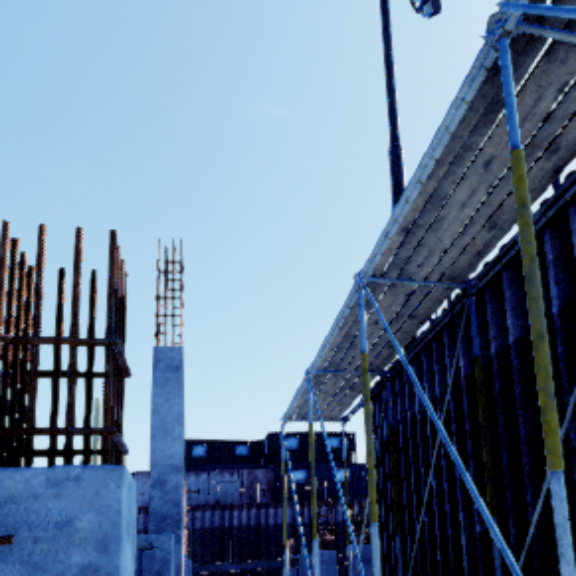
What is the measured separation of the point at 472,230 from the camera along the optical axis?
705cm

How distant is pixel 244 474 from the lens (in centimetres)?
3864

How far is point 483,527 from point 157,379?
7.54m

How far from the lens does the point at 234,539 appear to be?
34672 mm

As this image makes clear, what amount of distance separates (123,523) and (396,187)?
13.3m

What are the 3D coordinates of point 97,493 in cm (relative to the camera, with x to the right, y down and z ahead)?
(-77, 86, 265)

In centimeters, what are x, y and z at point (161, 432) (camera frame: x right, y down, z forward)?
(-239, 289, 1259)

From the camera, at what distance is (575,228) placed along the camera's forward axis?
240 inches

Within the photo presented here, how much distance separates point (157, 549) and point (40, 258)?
5.07 meters

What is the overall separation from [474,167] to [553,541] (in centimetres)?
392

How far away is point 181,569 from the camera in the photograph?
11.5 meters

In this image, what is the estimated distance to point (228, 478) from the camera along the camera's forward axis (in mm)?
38451

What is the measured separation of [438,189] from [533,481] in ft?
10.8

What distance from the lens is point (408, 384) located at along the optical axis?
11.0m

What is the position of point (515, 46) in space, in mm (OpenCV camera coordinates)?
(1645, -1668, 4696)

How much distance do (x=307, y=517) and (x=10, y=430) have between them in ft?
116

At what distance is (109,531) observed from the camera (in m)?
2.59

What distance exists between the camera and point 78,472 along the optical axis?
2680 mm
